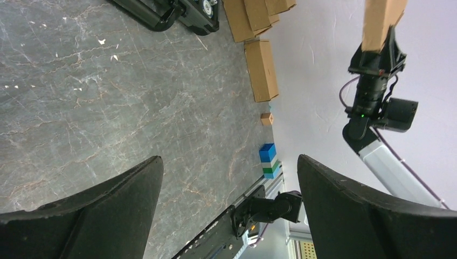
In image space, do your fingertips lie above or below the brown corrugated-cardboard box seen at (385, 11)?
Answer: In the photo, the fingertips are below the brown corrugated-cardboard box seen at (385, 11).
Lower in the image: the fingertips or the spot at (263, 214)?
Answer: The spot at (263, 214) is lower in the image.
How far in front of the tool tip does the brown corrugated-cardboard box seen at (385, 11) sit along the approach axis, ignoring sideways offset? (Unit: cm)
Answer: Looking down the gripper's axis, the fingertips are behind the brown corrugated-cardboard box seen at (385, 11) by 29.7 centimeters.
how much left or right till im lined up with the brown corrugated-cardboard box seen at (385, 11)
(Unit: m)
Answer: Laterally, the brown corrugated-cardboard box seen at (385, 11) lies away from the gripper tips by 0.247 meters right.
